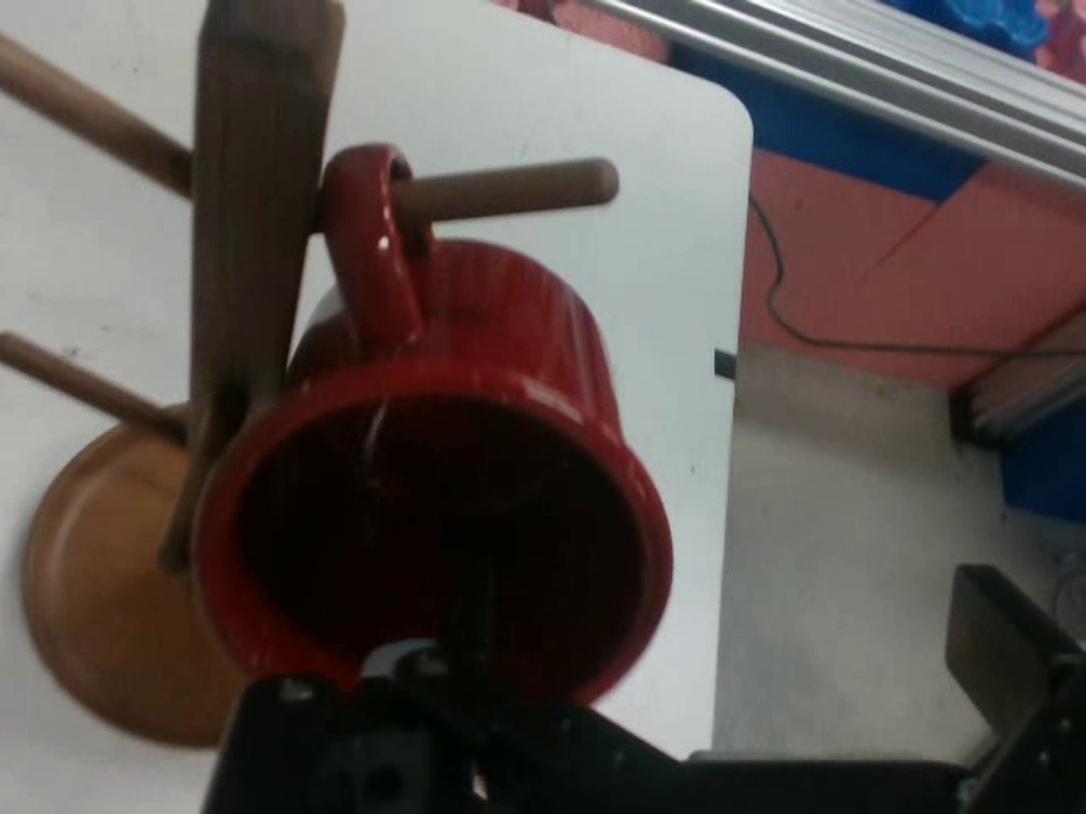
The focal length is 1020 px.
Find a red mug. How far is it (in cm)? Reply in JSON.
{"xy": [438, 441], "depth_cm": 29.1}
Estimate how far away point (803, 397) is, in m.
1.282
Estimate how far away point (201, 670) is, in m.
0.414
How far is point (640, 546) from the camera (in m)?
0.215
